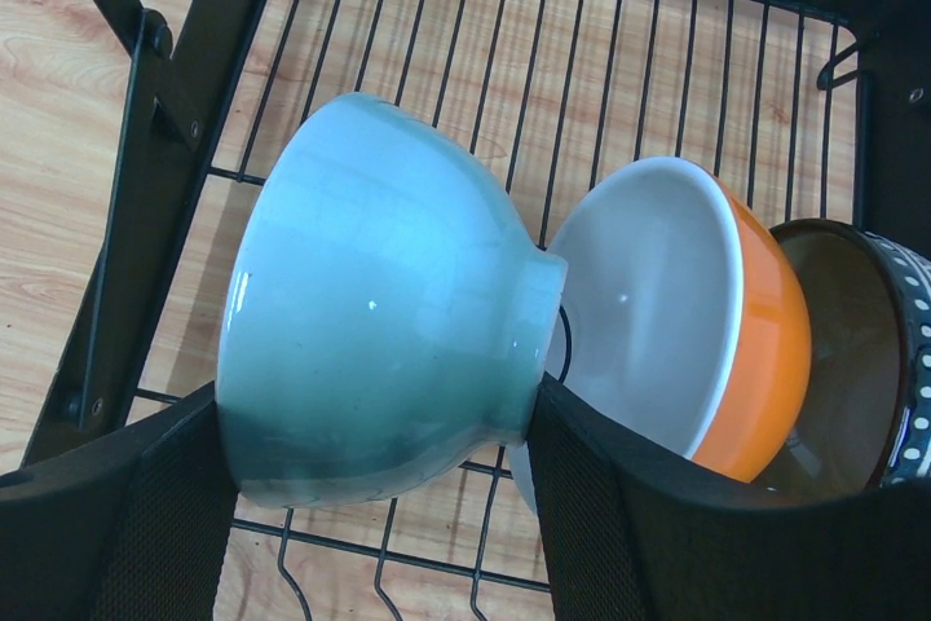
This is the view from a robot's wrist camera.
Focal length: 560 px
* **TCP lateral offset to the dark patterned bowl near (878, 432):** right: 11.8 centimeters
